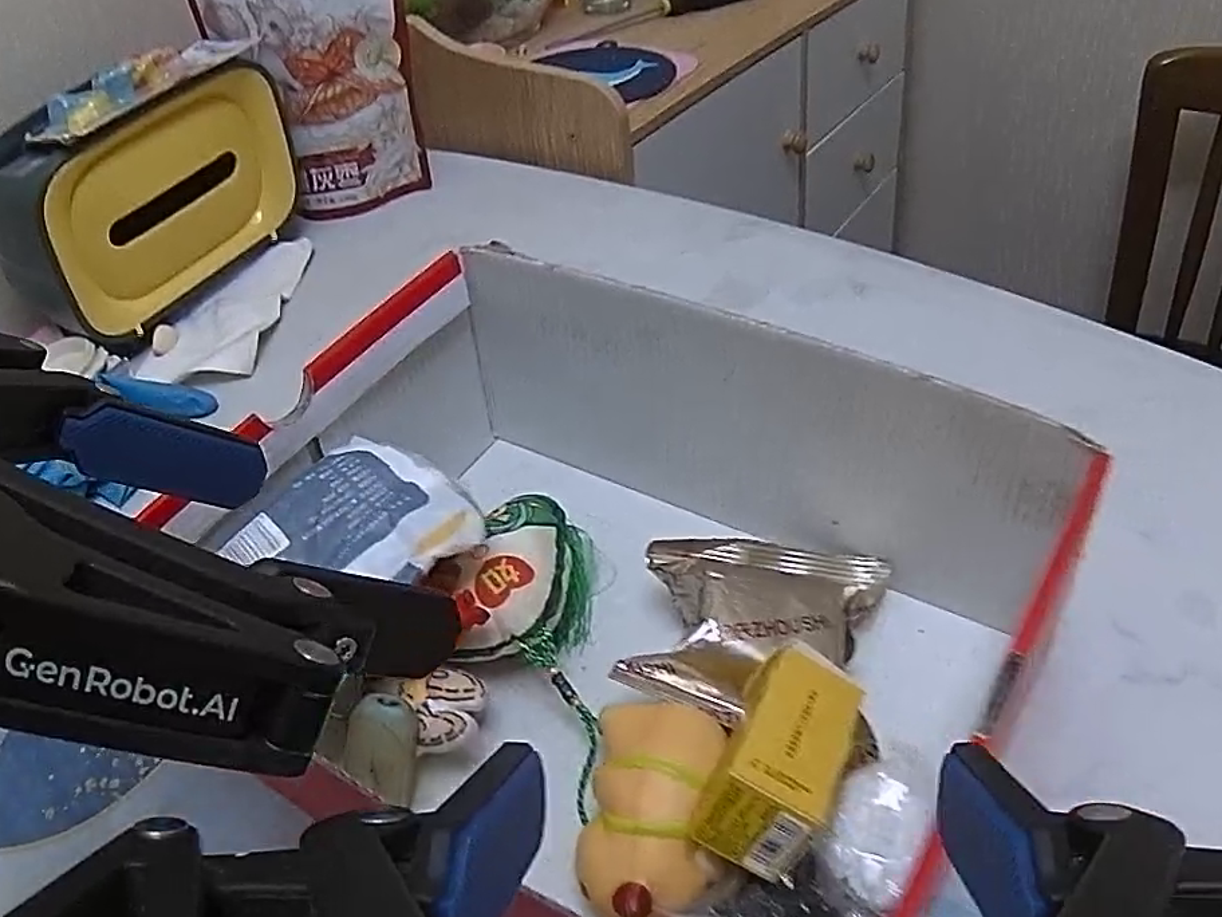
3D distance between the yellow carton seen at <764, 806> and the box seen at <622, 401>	203 mm
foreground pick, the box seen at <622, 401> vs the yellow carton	the yellow carton
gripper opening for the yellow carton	33 mm
